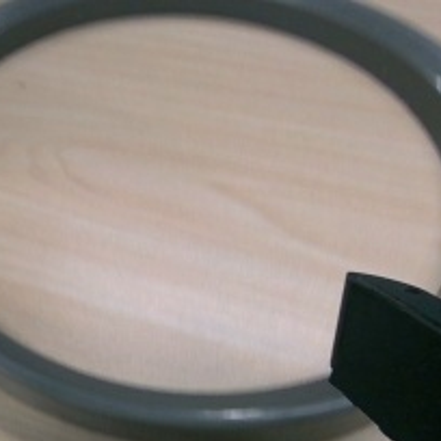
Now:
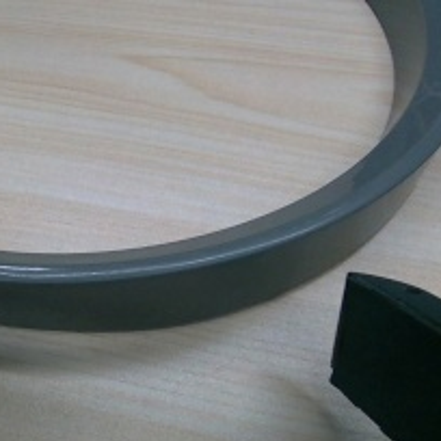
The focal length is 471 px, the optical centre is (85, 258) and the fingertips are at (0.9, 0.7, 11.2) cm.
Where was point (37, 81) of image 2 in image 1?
[136, 203]
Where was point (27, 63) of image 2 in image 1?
[127, 184]
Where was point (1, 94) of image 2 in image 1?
[104, 213]
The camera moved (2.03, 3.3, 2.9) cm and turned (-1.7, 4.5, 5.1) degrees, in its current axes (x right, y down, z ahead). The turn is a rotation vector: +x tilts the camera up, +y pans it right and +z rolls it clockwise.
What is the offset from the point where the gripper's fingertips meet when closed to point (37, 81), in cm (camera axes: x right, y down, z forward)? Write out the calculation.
Match in image 1: (136, 203)
Lens distortion: small
Corrected for the turn = (136, 203) rotated by (1.7, -4.5, -5.1) degrees = (93, 186)
Parallax in y = 186 − 81 = 105 px
Pixels from centre = 186 − 258 = -72 px
Depth = (focal length × move down − pixels from centre × move ahead) / parallax = (471 × 3.3 − (-72) × 2.9) / 105 = (1554.3 − (-208.8)) / 105 = 1763.1 / 105 = 16.8 cm
Right of the camera = (x − centre x) × depth / focal length = (37 − 85) × 16.8 / 471 = -1.7 cm
Down from the camera = (y − centre y) × depth / focal length = (81 − 258) × 16.8 / 471 = -6.3 cm
From the fingertips = (right, down, depth) − fingertips = (-1.7, -6.3, 16.8) − (0.9, 0.7, 11.2) = (-2.6, -7.0, 5.6) cm
Would closing now pinch that exact spot? no
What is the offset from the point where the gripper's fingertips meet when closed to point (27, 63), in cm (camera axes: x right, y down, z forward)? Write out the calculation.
Match in image 1: (127, 184)
Lens distortion: small
Corrected for the turn = (127, 184) rotated by (1.7, -4.5, -5.1) degrees = (83, 168)
Parallax in y = 168 − 63 = 105 px
Pixels from centre = 168 − 258 = -90 px
Depth = (focal length × move down − pixels from centre × move ahead) / parallax = (471 × 3.3 − (-90) × 2.9) / 105 = (1554.3 − (-261)) / 105 = 1815.3 / 105 = 17.3 cm
Right of the camera = (x − centre x) × depth / focal length = (27 − 85) × 17.3 / 471 = -2.1 cm
Down from the camera = (y − centre y) × depth / focal length = (63 − 258) × 17.3 / 471 = -7.2 cm
From the fingertips = (right, down, depth) − fingertips = (-2.1, -7.2, 17.3) − (0.9, 0.7, 11.2) = (-3.0, -7.9, 6.1) cm
Would closing now pinch that exact spot? no
